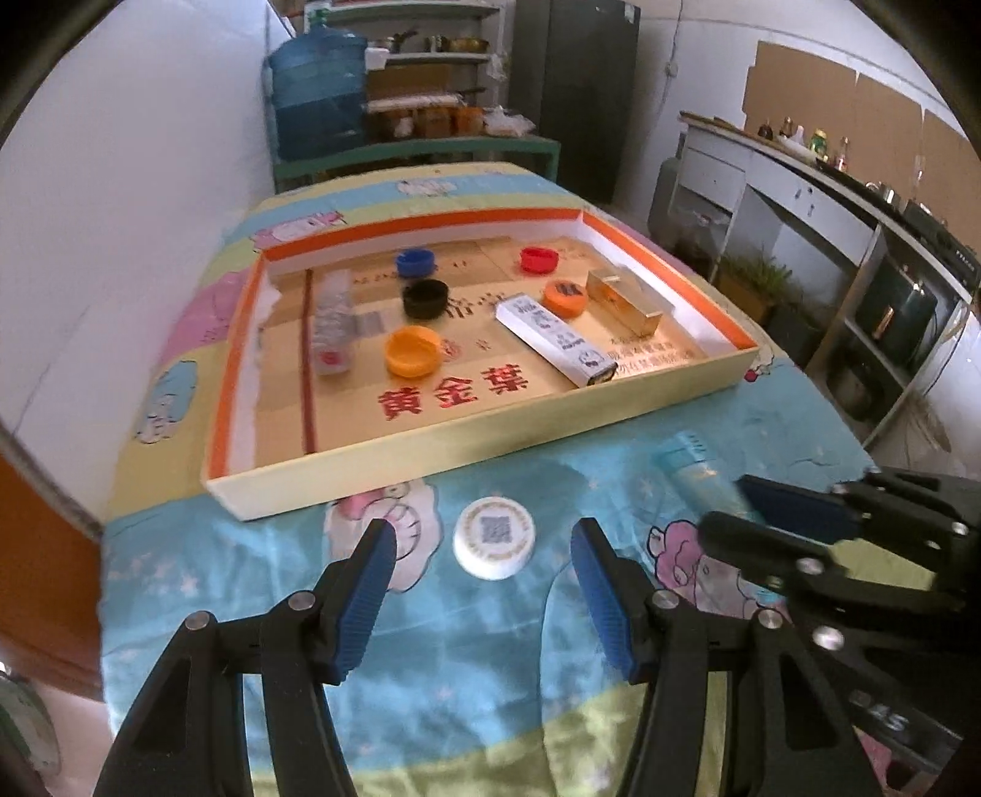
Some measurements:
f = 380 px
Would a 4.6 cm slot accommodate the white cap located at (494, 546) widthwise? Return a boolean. True
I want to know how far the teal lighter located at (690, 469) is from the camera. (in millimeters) 130 mm.
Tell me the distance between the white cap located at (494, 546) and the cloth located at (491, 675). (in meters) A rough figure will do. My estimate is 0.05 m.
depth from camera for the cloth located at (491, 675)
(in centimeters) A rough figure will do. Estimated at 11 cm.
